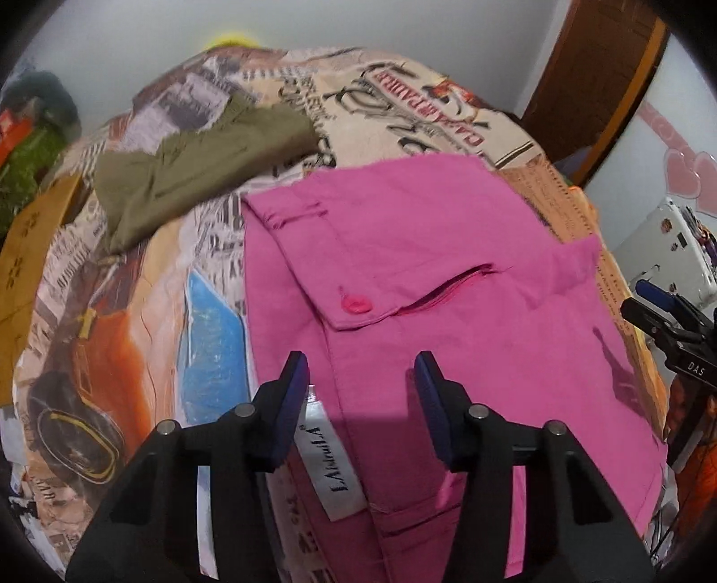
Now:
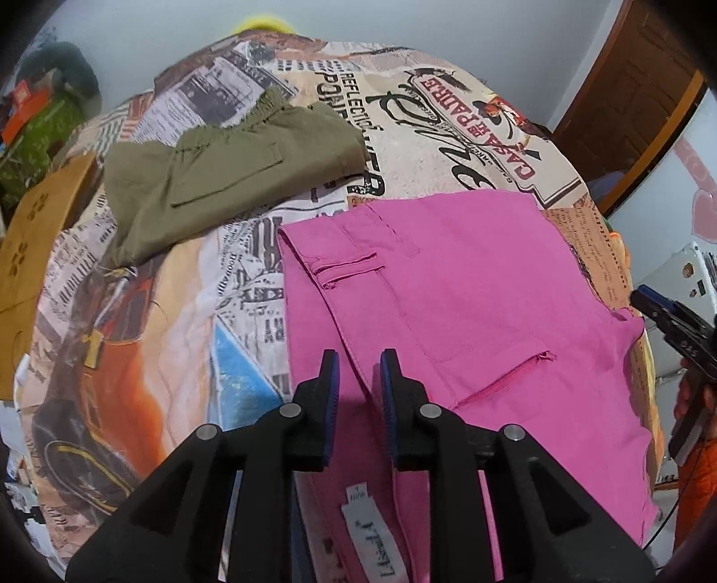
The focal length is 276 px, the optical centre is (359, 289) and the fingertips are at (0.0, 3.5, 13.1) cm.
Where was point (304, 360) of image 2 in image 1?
[257, 281]
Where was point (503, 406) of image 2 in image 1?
[449, 313]
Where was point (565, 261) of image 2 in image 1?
[514, 205]
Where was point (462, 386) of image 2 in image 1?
[402, 295]
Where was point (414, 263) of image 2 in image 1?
[357, 209]
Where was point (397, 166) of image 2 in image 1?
[348, 144]
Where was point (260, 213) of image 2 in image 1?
[229, 191]
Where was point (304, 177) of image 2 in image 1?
[265, 158]
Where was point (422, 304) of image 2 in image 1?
[362, 236]
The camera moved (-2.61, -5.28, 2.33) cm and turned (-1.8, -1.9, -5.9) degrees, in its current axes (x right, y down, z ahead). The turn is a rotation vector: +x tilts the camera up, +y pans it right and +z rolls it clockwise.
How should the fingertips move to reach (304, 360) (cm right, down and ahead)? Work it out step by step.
In image 1: (257, 281)
Lens distortion: small
Corrected for the turn = (257, 281) rotated by (1.8, 1.9, 5.9) degrees = (269, 263)
Shift in y = 263 - 360 = -97 px
Pixels from centre = 263 - 289 = -26 px
Depth = (focal length * move down - pixels from centre * move ahead) / shift = (276 * (-5.28) - (-26) * 2.33) / (-97) = (-1457.28 - (-60.58)) / (-97) = -1396.7 / (-97) = 14.4 cm
Right of the camera ≈ -3.0 cm
Down from the camera ≈ 3.9 cm
Offset = (right, down, depth) - fingertips = (-3.0, 3.9, 14.4) - (0.0, 3.5, 13.1) = (-3.0, 0.4, 1.3) cm
Between the fingers? maybe
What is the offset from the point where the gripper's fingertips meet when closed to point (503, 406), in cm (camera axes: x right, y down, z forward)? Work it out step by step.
In image 1: (449, 313)
Lens distortion: too large to triangulate
Depth by eye ≈ 13.6 cm
Right of the camera ≈ 8.5 cm
Down from the camera ≈ 6.9 cm
Offset = (right, down, depth) - fingertips = (8.5, 6.9, 13.6) - (0.0, 3.5, 13.1) = (8.5, 3.4, 0.5) cm
Between the fingers? no
